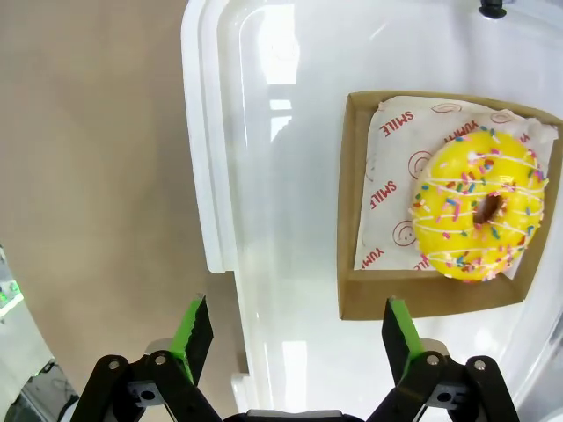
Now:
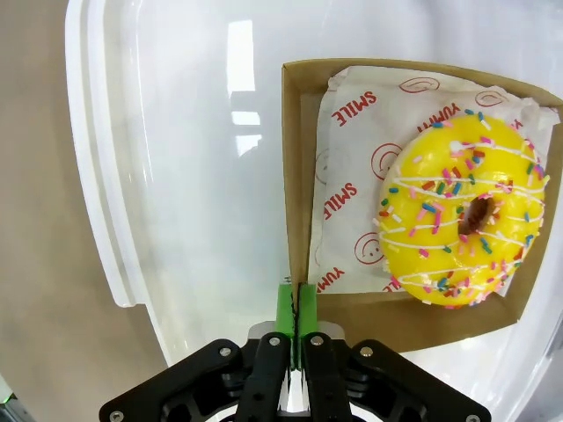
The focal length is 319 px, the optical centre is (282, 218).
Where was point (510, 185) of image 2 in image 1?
[514, 186]
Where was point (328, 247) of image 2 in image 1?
[373, 230]
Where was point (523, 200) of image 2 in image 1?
[525, 197]
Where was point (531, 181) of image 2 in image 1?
[531, 183]
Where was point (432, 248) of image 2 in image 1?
[452, 232]
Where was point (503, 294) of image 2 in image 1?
[511, 277]
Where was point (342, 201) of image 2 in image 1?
[385, 195]
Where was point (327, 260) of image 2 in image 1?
[371, 242]
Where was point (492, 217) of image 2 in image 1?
[500, 210]
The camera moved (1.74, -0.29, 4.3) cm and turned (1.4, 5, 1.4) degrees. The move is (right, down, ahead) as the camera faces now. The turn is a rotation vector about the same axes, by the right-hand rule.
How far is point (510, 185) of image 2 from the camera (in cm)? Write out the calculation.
Same point in image 1: (514, 186)
Lens distortion: too large to triangulate
Estimated depth ~ 11.4 cm
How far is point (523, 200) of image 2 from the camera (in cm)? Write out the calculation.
Same point in image 1: (525, 197)
Lens distortion: too large to triangulate
Estimated depth ~ 11.5 cm
